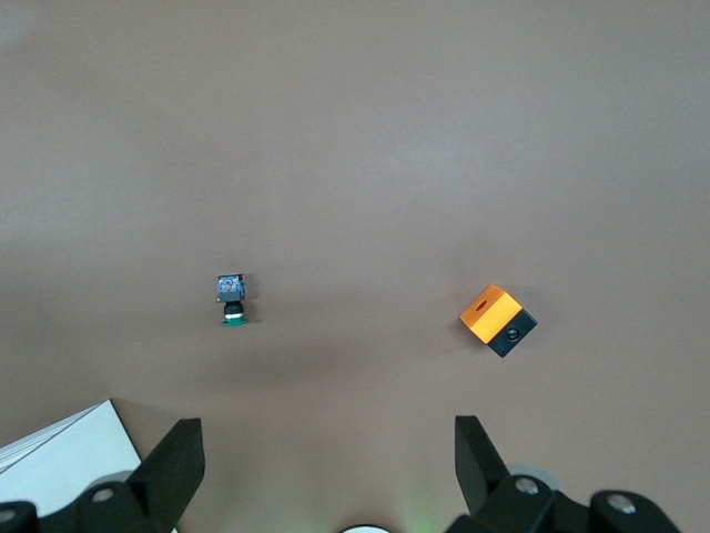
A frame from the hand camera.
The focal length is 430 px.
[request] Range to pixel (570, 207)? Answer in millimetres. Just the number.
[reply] 642
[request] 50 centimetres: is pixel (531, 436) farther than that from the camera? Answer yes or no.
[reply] Yes
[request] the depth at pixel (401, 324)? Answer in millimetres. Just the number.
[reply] 673
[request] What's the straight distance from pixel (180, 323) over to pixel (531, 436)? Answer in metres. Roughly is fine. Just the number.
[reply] 0.59
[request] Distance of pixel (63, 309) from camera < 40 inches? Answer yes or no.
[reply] Yes
